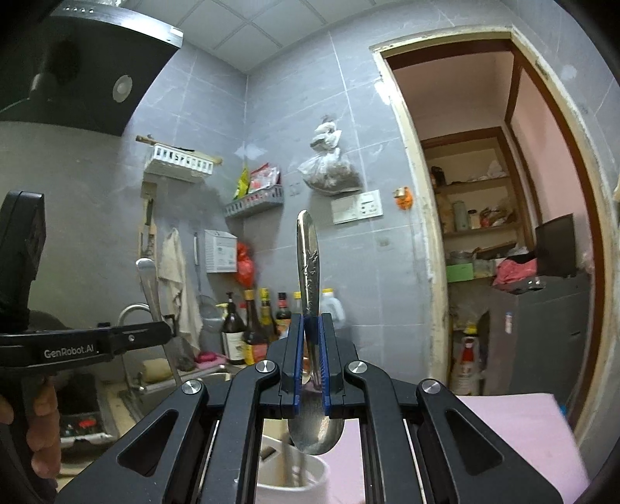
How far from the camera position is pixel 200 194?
34.65 inches

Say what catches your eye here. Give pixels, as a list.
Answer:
- white holder [310, 481]

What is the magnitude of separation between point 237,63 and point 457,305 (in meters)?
2.36

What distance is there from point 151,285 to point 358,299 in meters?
0.67

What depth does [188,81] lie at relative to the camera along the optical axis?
808mm

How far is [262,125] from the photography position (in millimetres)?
1033

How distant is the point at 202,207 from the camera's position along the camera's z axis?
34.87 inches

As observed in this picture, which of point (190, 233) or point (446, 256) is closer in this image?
point (190, 233)

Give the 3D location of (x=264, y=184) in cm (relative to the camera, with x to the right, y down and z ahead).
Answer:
(-16.7, -29.1, 88.8)

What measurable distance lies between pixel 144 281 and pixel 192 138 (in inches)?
37.27

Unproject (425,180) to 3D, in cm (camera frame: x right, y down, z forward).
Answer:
(36.9, -24.5, 65.1)

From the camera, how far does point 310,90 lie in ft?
2.89

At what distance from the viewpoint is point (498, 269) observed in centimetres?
130.5

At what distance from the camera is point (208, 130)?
0.92 metres

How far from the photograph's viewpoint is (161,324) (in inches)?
6.22

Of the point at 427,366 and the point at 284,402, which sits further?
the point at 427,366

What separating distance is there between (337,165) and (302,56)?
800mm

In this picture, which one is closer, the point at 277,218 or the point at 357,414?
the point at 357,414
